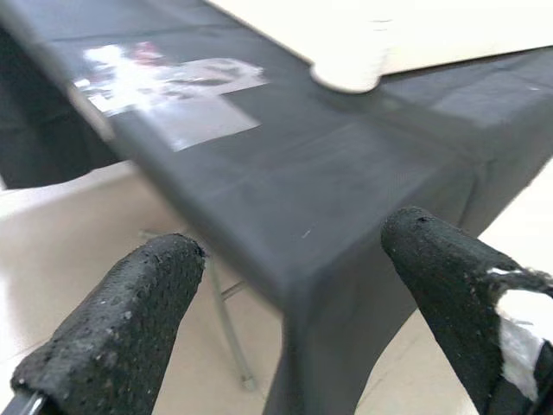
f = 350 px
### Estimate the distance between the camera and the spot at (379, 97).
30.5 cm

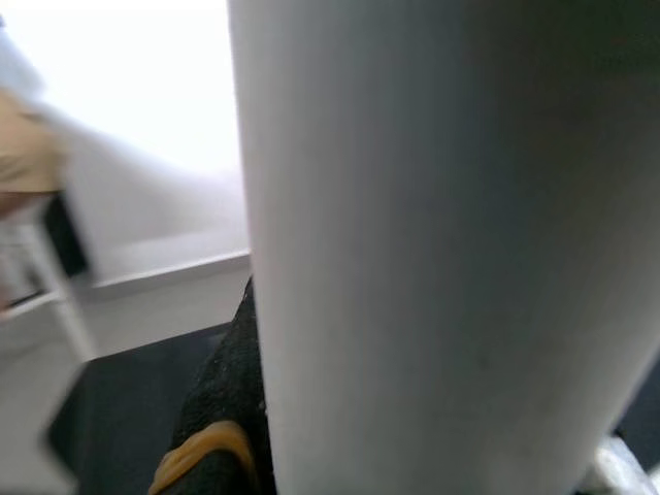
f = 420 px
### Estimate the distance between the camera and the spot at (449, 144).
4.4 cm

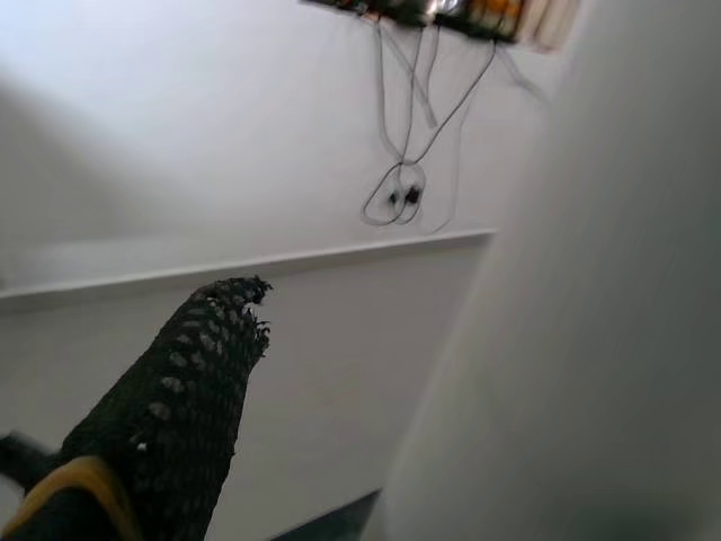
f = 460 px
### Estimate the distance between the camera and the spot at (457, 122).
138.1 cm

